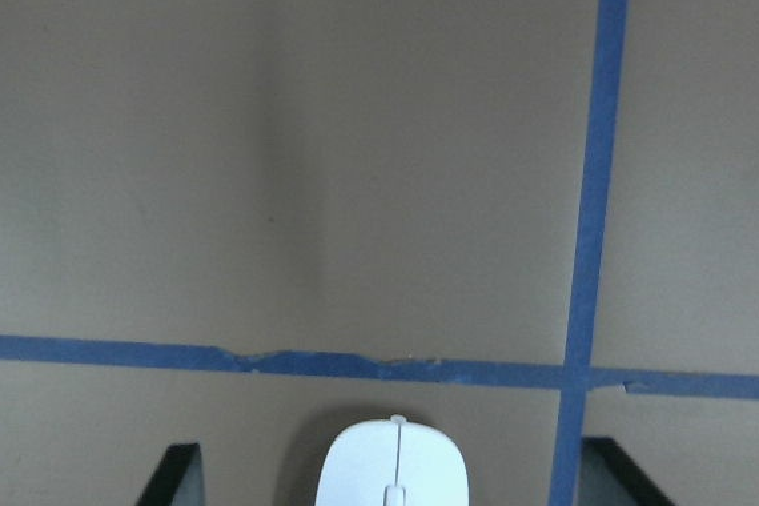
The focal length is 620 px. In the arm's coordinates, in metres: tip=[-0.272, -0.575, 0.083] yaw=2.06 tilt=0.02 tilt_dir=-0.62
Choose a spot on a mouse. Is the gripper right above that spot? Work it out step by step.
Mouse: at (393, 485)
Spot straight below the gripper: (375, 360)
Gap right in the image ~ 0.005 m
Gap up in the image ~ -0.039 m
Image right, in the arm's axes = (cos(yaw), sin(yaw)) = (cos(2.06), sin(2.06)) = (-0.470, 0.883)
Image up, in the arm's axes = (-sin(yaw), cos(yaw)) = (-0.883, -0.470)
Move = gap right * image right + gap up * image up = 0.005 * (-0.470, 0.883) + (-0.039) * (-0.883, -0.470) = (0.032, 0.023) m
Target = tip + move = (-0.272, -0.575) + (0.032, 0.023) = (-0.240, -0.552) m
Distance to move = sqrt(0.032**2 + 0.023**2) = 0.039 m
Lined up (within 0.02 m)? 0.039 >= 0.02, so no
